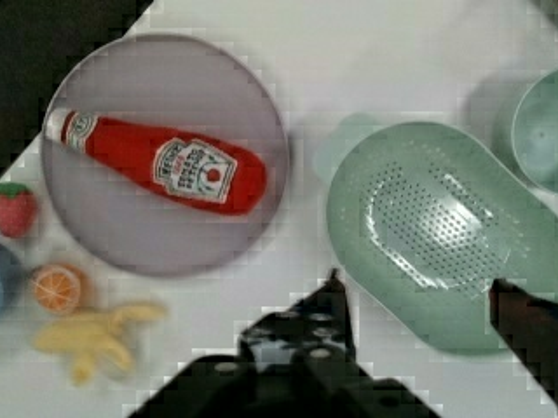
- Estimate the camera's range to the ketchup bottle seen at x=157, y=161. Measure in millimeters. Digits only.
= 522
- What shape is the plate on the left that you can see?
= Round.
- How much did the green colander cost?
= Can't tell from the photo.
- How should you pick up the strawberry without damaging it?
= Gently, with a light grip.
